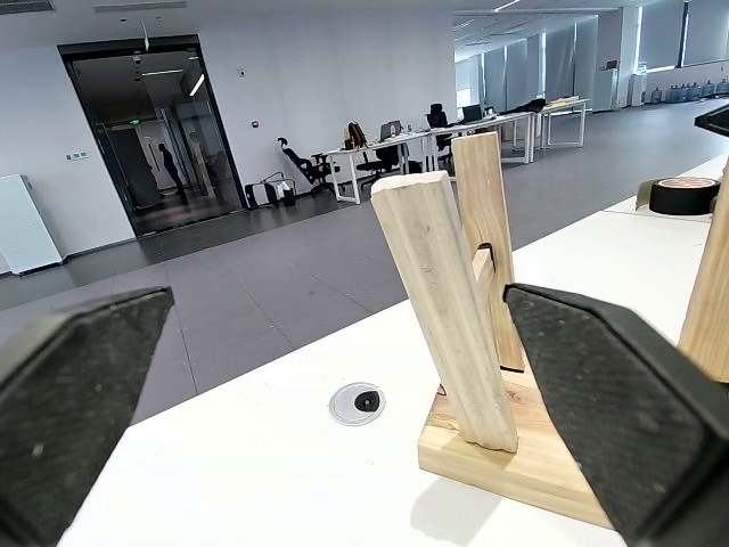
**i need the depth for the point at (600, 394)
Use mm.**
63 mm

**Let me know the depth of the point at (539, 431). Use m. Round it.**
0.27 m

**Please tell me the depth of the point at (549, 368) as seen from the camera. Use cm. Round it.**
8 cm

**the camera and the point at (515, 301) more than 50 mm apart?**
Yes

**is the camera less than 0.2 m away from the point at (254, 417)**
No

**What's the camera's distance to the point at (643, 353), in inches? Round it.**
2 in

